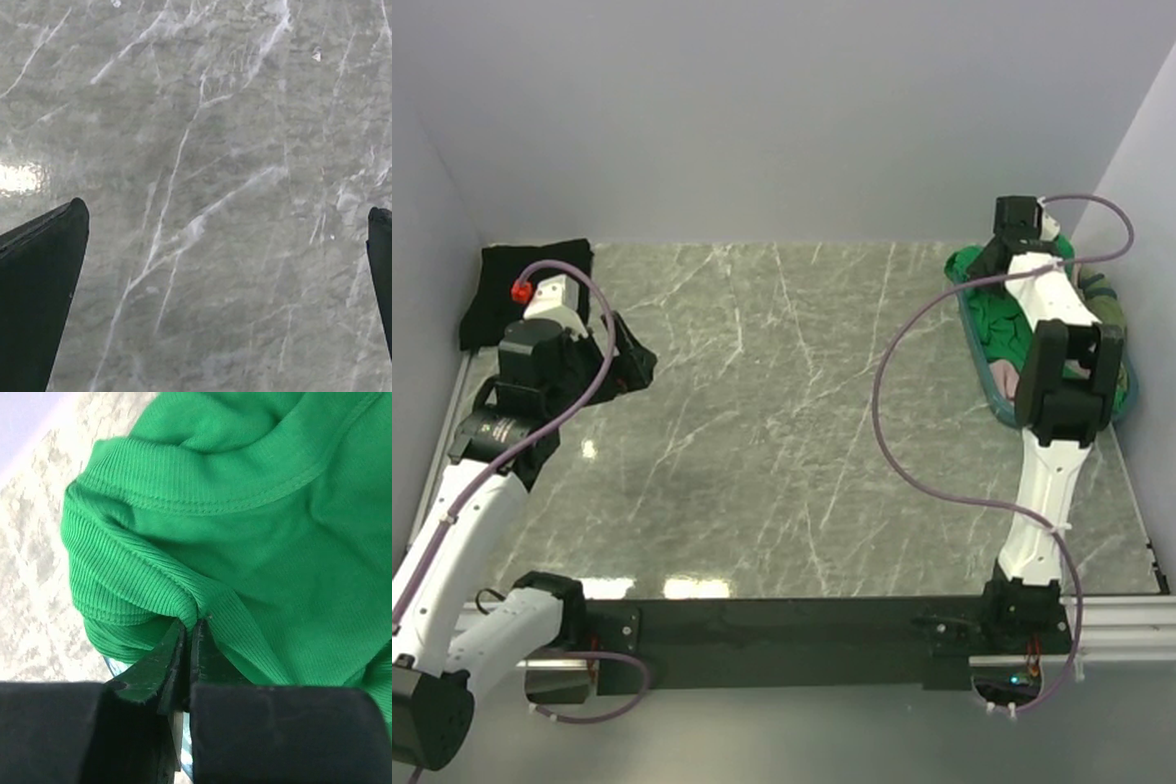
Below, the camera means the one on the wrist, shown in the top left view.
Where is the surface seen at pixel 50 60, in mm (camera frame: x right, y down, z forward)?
(-102, -96, 353)

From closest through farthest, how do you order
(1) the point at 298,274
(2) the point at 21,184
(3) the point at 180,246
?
(2) the point at 21,184
(3) the point at 180,246
(1) the point at 298,274

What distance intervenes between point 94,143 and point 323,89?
0.665 feet

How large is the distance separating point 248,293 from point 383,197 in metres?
0.155

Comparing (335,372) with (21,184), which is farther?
(335,372)

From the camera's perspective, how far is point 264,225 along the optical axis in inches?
15.51

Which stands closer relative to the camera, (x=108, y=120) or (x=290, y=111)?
(x=108, y=120)

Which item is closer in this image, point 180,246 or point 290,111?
point 180,246

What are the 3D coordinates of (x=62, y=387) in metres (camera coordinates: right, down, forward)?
(-0.087, 0.125, 0.341)

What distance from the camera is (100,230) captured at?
1.166 ft

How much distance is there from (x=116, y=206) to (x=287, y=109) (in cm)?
16.3

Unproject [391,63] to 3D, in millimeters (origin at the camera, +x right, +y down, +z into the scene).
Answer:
(187, -127, 447)

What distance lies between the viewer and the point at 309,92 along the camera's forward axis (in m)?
0.417

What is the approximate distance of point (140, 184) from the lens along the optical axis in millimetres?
366

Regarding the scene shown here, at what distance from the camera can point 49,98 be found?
0.351m

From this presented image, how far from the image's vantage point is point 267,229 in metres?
0.395

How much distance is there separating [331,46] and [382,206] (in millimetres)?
152

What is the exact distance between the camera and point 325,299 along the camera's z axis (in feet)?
1.332

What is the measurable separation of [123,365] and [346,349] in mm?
183

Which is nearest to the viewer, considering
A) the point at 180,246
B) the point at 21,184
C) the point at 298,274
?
the point at 21,184

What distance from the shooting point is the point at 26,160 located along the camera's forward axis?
34.4cm

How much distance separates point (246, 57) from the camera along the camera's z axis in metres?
0.401

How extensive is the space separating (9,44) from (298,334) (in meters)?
0.306
